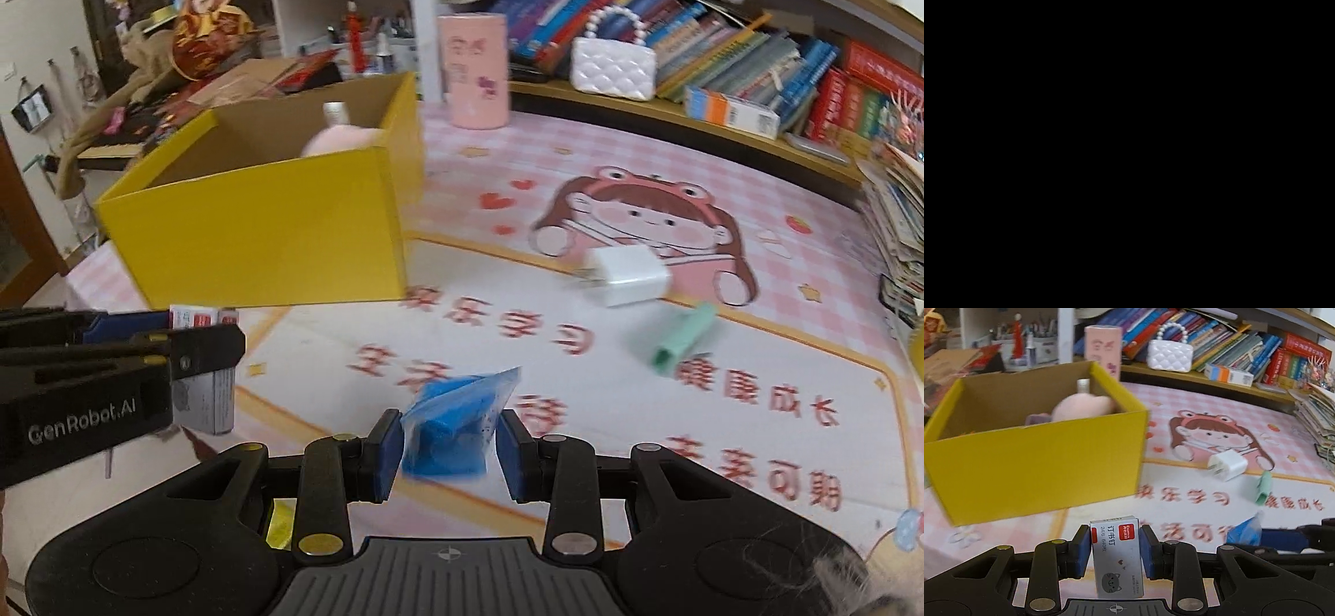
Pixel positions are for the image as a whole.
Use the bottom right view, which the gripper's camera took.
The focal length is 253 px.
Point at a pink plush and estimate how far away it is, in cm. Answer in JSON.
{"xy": [1083, 407], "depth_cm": 29.8}
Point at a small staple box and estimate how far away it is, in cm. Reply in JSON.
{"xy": [1116, 557], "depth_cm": 13.7}
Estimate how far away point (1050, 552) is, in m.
0.090
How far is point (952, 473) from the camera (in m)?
0.211
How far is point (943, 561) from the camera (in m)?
0.230
